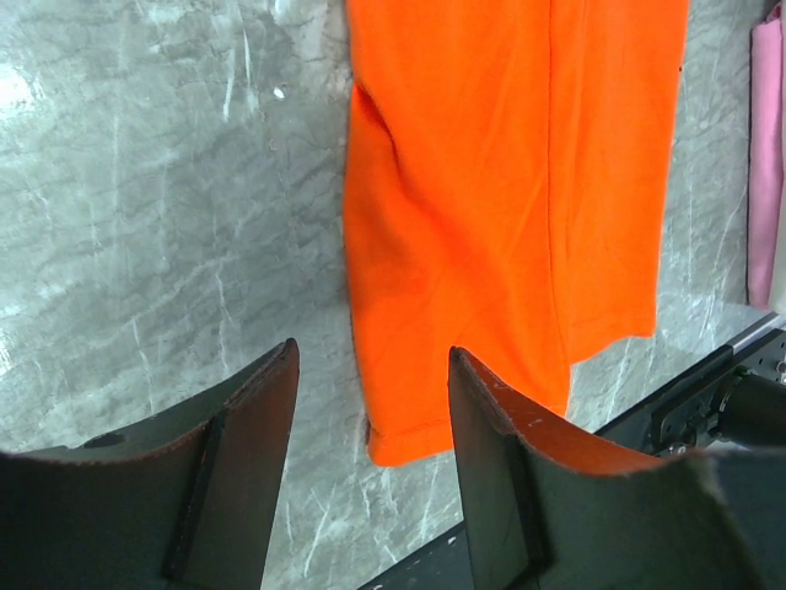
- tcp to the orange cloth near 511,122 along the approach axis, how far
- 5.3 in
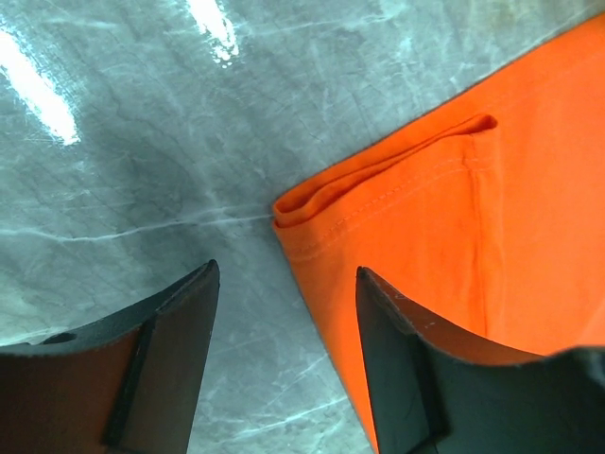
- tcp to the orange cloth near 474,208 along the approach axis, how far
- 1.8 in
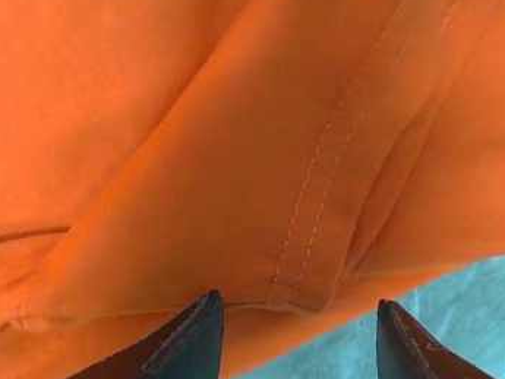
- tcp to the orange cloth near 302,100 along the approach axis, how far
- 1.4 in
